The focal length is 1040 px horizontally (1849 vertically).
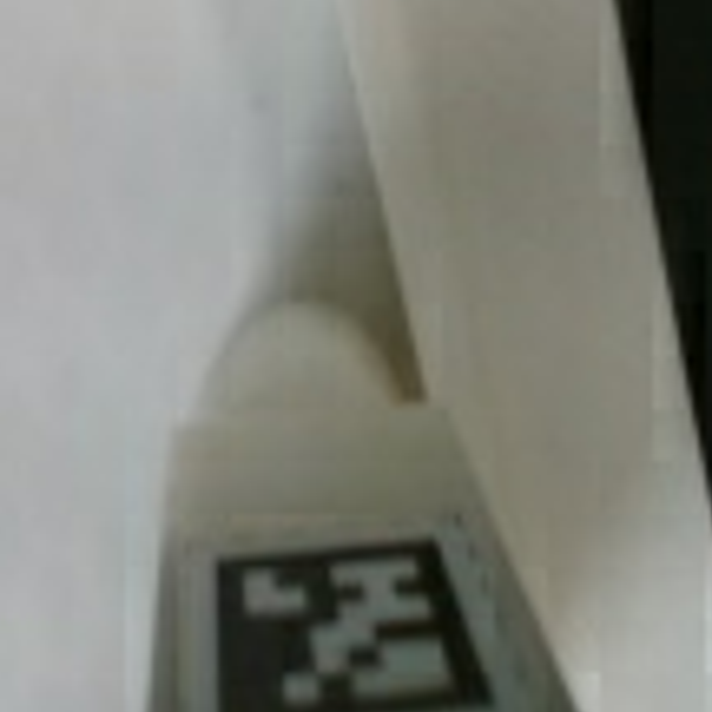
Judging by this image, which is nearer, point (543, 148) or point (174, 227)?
point (543, 148)

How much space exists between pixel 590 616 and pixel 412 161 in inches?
1.47

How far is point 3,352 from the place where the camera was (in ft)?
0.464

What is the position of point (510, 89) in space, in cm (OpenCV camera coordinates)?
(1.7, -1.6, 11.5)

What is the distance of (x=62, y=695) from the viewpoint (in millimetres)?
149

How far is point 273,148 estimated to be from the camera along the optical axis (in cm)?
14.0

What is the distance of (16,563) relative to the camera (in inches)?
5.73

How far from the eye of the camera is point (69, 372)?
142 mm

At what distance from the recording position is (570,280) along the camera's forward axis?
0.119m

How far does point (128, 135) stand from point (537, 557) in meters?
0.062

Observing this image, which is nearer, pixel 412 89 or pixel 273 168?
pixel 412 89

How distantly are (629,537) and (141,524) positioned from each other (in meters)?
0.066

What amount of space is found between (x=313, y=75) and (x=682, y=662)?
0.062m

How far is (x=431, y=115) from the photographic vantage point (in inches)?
4.55

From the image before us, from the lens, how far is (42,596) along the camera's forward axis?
14.6 cm

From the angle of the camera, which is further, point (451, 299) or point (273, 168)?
point (273, 168)

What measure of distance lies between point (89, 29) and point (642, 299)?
7.3 cm

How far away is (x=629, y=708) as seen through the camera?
0.126 meters

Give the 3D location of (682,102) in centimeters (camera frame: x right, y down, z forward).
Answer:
(4.4, -1.9, 14.4)

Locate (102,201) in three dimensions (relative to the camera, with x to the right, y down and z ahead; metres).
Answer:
(-0.034, -0.012, 0.139)
